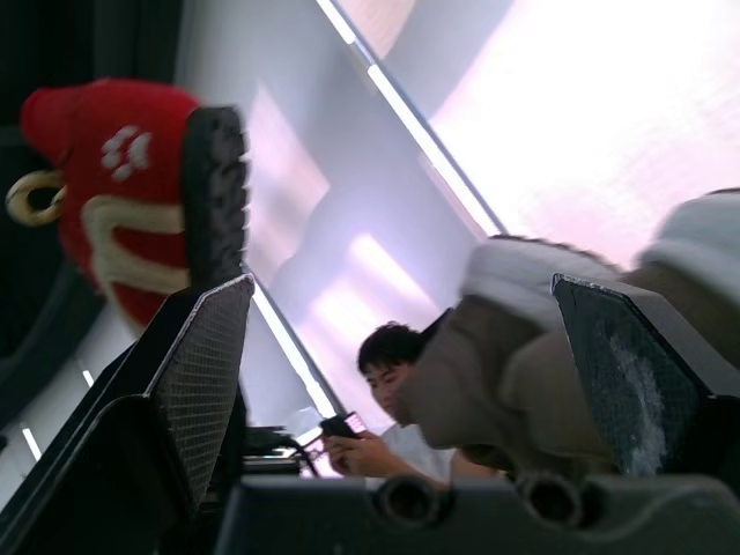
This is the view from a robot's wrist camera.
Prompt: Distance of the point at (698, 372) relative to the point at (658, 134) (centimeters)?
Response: 116.9 cm

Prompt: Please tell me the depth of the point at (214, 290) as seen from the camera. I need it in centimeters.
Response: 9.0 cm

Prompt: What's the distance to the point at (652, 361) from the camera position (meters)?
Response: 0.071 m

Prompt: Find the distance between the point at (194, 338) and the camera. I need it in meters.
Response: 0.076 m

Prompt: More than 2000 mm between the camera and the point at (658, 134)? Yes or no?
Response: no

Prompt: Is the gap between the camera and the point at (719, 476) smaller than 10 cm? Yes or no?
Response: yes

